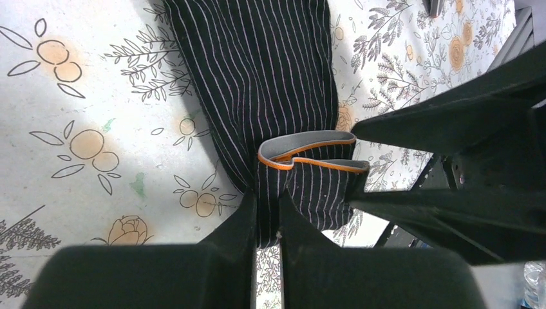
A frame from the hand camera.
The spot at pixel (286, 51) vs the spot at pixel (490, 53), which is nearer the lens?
The spot at pixel (286, 51).
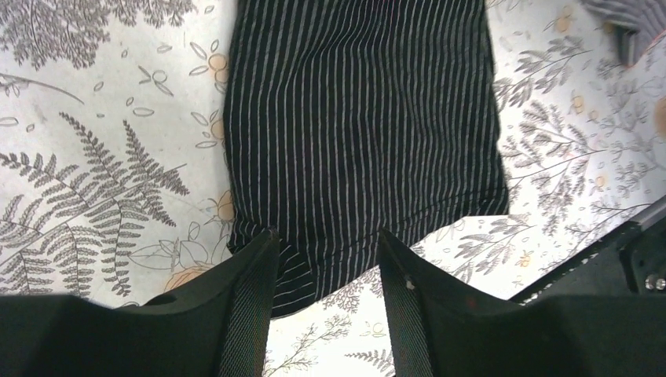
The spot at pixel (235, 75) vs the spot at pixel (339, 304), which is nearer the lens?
The spot at pixel (235, 75).
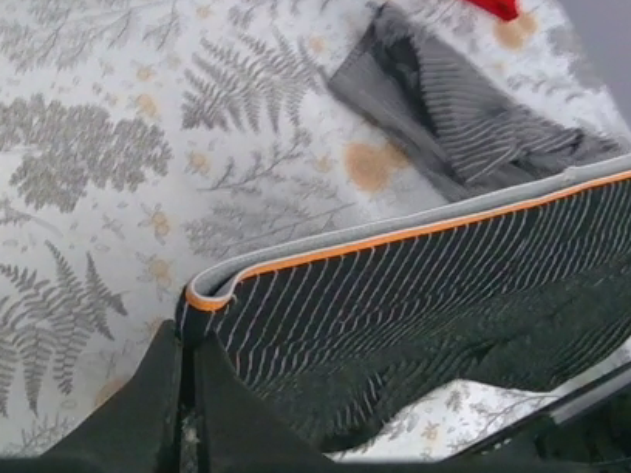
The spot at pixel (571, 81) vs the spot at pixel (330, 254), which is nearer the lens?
The spot at pixel (330, 254).
